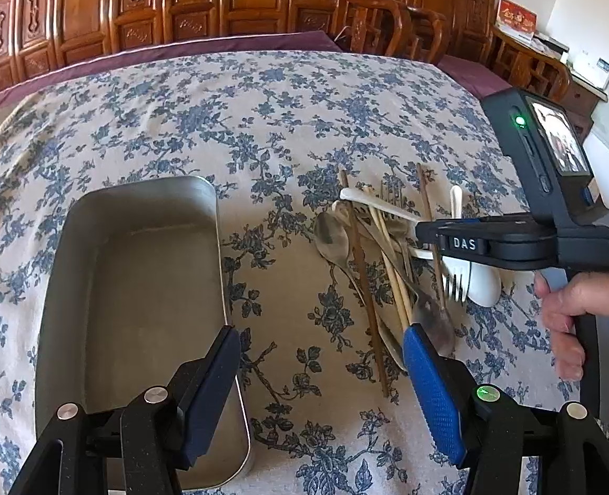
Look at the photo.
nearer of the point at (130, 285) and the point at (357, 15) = point at (130, 285)
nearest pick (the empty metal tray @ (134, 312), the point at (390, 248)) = empty metal tray @ (134, 312)
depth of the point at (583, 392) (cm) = 13.1
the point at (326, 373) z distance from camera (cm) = 20.3
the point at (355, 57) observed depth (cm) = 61.7
